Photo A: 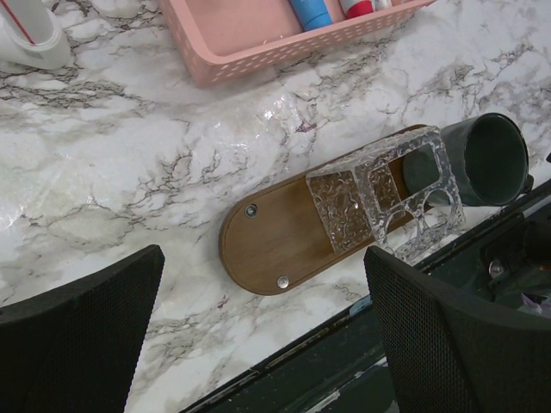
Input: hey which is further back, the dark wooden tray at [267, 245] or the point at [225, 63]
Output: dark wooden tray at [267, 245]
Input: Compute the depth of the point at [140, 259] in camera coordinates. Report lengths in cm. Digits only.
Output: 12.8
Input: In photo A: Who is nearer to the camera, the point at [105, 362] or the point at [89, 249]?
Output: point at [105, 362]
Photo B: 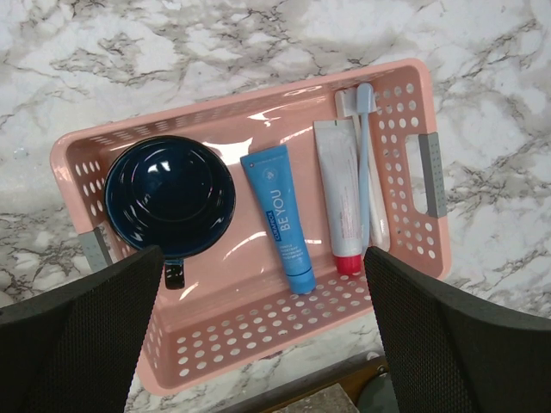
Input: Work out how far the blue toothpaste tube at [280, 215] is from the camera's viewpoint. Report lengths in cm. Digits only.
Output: 32.8
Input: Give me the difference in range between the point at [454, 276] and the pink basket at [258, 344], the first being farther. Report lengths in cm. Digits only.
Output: 15.2
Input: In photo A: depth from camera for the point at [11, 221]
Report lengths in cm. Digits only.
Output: 26.8
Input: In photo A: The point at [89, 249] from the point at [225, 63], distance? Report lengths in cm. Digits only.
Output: 19.4
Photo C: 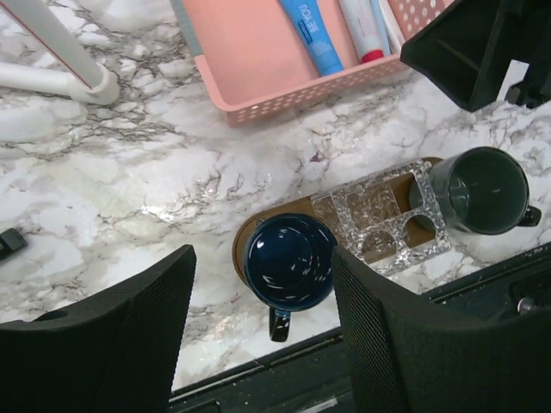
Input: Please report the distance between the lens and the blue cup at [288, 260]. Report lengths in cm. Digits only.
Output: 38.2
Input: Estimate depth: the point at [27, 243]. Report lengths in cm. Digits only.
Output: 37.5
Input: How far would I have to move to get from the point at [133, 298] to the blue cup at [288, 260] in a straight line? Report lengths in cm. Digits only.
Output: 30.0
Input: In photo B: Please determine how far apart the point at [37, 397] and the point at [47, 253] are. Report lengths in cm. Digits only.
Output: 27.0
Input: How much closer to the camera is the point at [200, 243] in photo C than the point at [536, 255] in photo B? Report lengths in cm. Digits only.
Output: 8.4
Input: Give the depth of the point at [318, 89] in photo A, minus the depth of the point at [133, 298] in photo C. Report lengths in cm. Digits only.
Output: 28.8
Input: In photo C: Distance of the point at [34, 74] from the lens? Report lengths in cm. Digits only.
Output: 36.4
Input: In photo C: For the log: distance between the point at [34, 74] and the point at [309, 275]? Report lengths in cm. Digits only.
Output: 37.1
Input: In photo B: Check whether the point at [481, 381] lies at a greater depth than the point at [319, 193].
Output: no
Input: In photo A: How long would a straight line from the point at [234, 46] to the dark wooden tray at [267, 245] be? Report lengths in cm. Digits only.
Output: 20.2
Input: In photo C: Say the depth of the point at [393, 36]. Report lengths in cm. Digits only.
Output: 44.3
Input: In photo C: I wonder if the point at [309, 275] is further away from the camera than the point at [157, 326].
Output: yes
